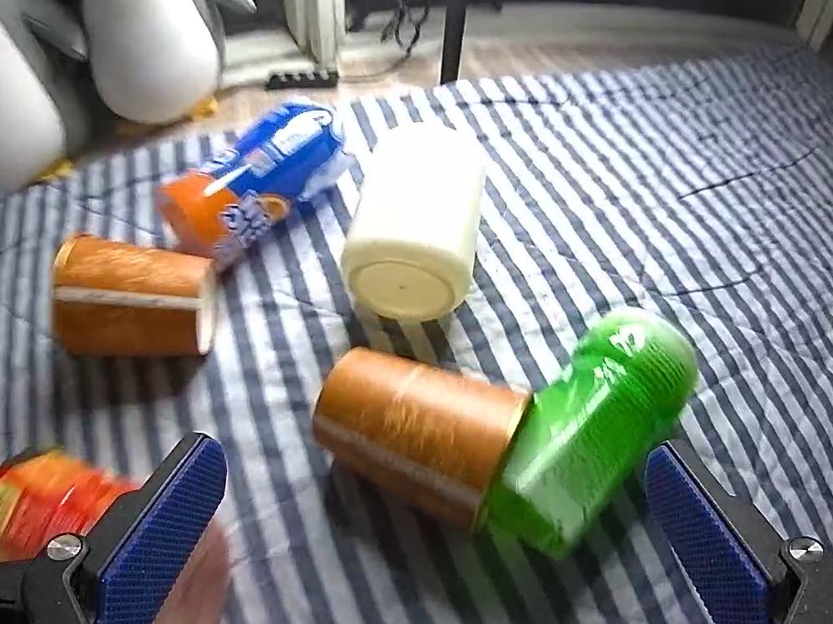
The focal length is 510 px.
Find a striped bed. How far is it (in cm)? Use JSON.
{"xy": [726, 220], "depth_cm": 38.7}
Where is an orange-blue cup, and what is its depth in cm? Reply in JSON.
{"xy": [226, 215], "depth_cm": 28.3}
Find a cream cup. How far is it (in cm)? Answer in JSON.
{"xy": [413, 237], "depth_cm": 25.9}
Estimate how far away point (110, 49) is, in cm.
33.6
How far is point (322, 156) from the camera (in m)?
0.323
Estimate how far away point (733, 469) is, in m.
0.261
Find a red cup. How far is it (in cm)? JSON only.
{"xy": [44, 497], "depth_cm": 15.0}
